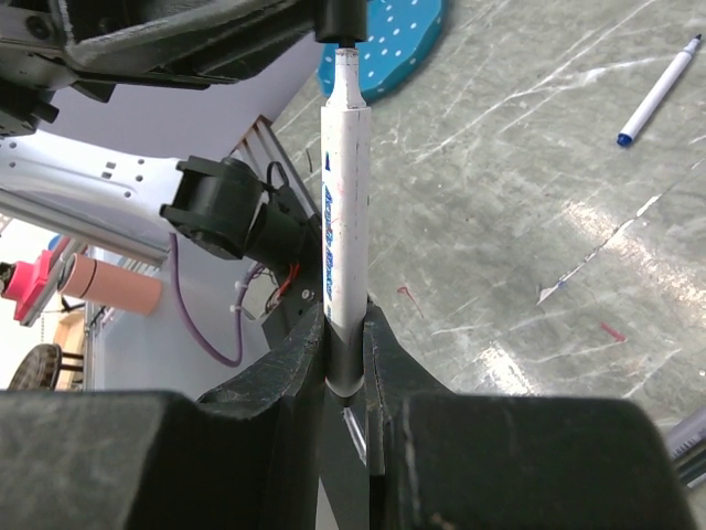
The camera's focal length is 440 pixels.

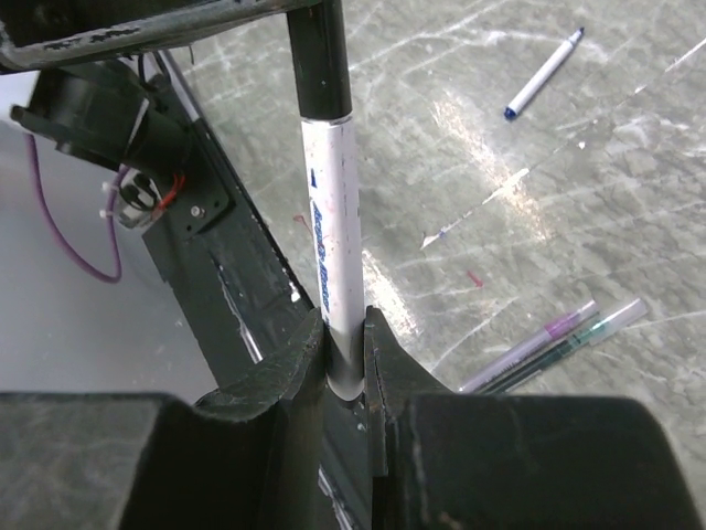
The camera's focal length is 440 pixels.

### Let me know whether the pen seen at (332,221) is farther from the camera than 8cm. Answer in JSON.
{"estimate": true}

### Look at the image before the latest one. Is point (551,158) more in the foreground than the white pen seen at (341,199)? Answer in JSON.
{"estimate": false}

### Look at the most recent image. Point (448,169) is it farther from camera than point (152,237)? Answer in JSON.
{"estimate": false}

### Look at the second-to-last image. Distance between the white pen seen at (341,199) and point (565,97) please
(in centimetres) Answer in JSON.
{"estimate_cm": 31.6}

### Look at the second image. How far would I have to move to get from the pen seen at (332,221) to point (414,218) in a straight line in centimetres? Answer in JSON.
{"estimate_cm": 26.7}

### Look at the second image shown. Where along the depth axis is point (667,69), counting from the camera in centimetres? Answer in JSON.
{"estimate_cm": 31.5}

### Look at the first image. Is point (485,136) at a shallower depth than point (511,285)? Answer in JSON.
{"estimate": false}

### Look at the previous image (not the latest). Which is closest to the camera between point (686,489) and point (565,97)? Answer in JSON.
{"estimate": "point (686,489)"}

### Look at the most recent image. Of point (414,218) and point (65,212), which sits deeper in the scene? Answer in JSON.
{"estimate": "point (65,212)"}

